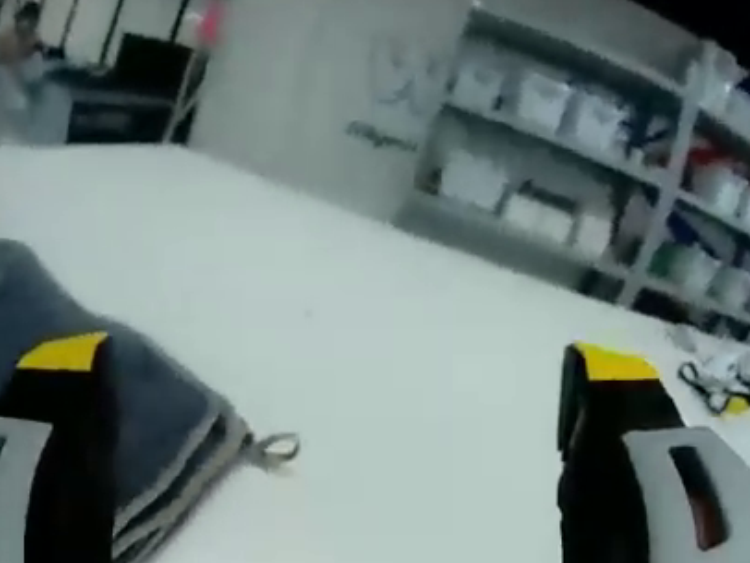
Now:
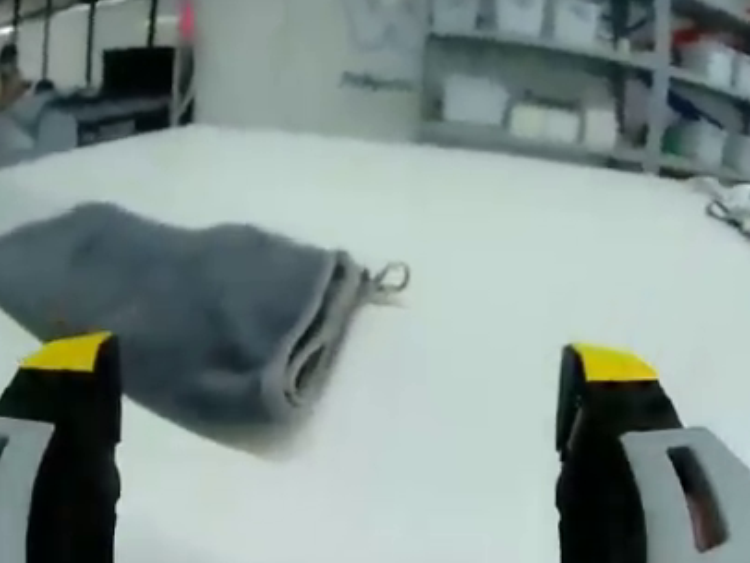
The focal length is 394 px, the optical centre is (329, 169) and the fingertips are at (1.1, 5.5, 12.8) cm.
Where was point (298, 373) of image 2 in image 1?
[130, 544]
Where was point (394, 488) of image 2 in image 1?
out of view
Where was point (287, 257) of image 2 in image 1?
[166, 395]
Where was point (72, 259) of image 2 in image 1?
out of view
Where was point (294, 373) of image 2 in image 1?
[122, 548]
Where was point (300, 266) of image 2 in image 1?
[177, 412]
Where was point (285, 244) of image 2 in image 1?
[169, 374]
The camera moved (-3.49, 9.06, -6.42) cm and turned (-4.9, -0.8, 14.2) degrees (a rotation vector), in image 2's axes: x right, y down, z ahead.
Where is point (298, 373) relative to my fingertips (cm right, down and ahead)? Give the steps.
In image 1: (130, 544)
Lens distortion: too large to triangulate
Estimated depth ≈ 18.9 cm
Right of the camera ≈ -1.7 cm
Down from the camera ≈ 10.9 cm
From the fingertips = (right, down, depth) − fingertips = (-1.7, 10.9, 18.9) − (1.1, 5.5, 12.8) = (-2.8, 5.4, 6.1) cm
Between the fingers? no
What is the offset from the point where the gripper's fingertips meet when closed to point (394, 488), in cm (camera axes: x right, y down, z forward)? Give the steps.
In image 1: out of view, so can't triangulate
Estimated depth ≈ 13.8 cm
Right of the camera ≈ 3.0 cm
Down from the camera ≈ 15.0 cm
From the fingertips = (right, down, depth) − fingertips = (3.0, 15.0, 13.8) − (1.1, 5.5, 12.8) = (1.9, 9.5, 1.0) cm
Between the fingers? no
